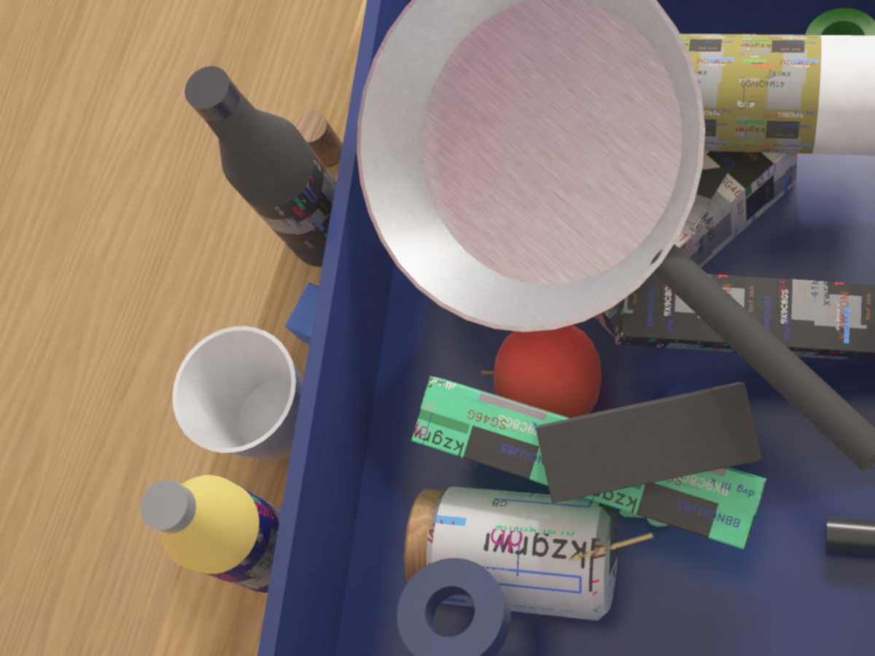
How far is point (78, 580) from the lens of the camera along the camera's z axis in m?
1.945

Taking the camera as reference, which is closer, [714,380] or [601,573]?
[601,573]

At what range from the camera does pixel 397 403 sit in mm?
930

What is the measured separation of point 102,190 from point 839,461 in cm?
161.1

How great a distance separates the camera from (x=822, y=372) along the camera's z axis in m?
0.862

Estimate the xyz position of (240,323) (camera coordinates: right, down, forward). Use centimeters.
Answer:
(-31.6, -0.6, 202.1)

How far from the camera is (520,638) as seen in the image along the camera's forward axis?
853 mm

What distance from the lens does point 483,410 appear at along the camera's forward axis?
0.805 metres

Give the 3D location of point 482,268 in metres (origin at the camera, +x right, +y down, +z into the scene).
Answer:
(0.030, -0.040, 0.854)

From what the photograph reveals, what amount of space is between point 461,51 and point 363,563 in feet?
1.195

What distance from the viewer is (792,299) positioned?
804 mm

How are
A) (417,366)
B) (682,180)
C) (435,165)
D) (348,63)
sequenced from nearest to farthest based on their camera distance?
1. (682,180)
2. (435,165)
3. (417,366)
4. (348,63)

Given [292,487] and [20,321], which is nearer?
[292,487]

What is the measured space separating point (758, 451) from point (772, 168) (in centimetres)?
21.5

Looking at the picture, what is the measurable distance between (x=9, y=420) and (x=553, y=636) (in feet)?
4.757

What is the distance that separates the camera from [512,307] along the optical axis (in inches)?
32.34

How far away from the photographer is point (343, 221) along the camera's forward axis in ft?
2.808

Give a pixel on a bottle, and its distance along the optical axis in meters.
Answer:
[215,528], 0.771 meters
